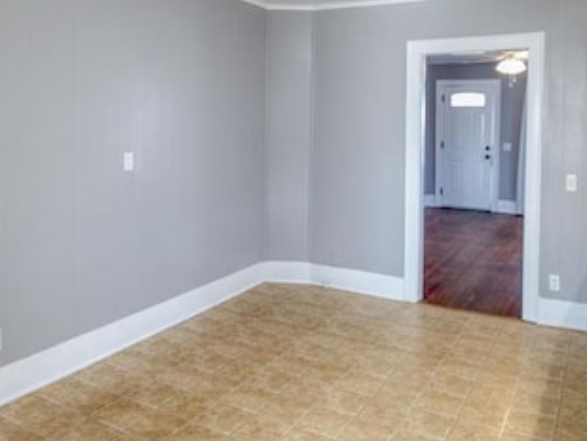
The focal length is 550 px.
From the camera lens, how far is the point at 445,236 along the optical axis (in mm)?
7300

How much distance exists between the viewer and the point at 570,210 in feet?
13.1

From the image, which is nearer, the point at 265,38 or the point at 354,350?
the point at 354,350

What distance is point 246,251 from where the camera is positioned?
16.3ft

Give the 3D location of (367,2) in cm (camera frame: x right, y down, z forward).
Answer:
(63, -187, 446)

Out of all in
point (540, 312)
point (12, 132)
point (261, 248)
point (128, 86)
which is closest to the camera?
point (12, 132)

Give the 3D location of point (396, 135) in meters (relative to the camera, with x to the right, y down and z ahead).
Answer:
(0.87, -0.73, 4.57)

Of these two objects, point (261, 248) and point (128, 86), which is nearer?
point (128, 86)

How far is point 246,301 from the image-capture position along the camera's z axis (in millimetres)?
4719

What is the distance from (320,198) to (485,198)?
5.05 m

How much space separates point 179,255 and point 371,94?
81.2 inches

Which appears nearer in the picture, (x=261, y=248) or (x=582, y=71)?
(x=582, y=71)

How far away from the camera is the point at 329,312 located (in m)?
4.46

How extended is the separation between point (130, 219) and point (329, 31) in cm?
238

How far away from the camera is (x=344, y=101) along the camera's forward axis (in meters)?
4.74

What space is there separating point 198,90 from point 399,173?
5.89ft

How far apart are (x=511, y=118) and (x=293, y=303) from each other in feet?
19.4

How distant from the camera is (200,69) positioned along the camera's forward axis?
4120mm

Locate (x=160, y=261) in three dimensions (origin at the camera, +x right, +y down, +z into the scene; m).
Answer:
(-0.94, 0.26, 4.03)

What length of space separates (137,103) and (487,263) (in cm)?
411

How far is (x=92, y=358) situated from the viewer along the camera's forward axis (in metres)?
3.60

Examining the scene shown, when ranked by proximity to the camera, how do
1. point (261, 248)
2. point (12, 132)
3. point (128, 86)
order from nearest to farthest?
point (12, 132) < point (128, 86) < point (261, 248)

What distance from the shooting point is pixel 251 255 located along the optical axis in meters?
5.03
